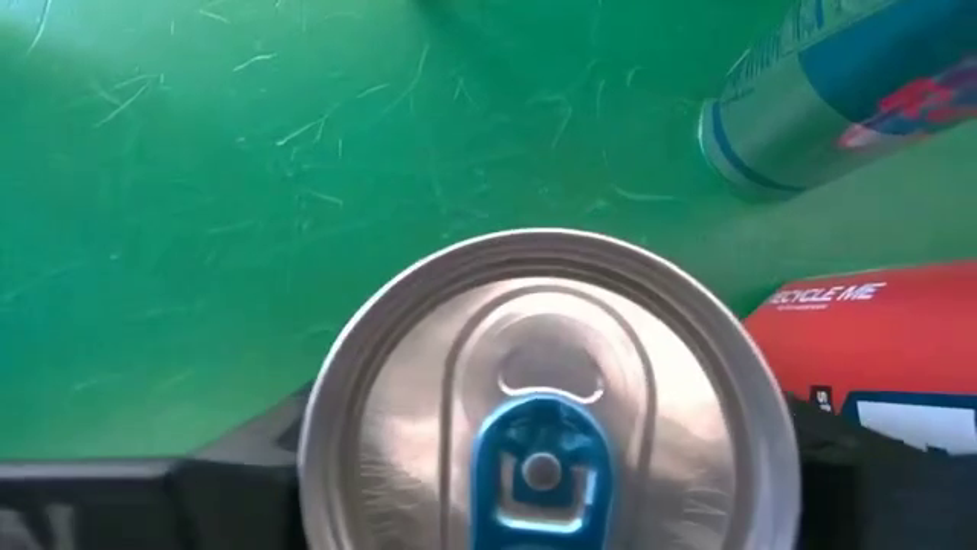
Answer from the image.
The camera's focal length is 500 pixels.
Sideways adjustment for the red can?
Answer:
right: 8.0 cm
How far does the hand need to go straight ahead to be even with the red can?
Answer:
1.0 cm
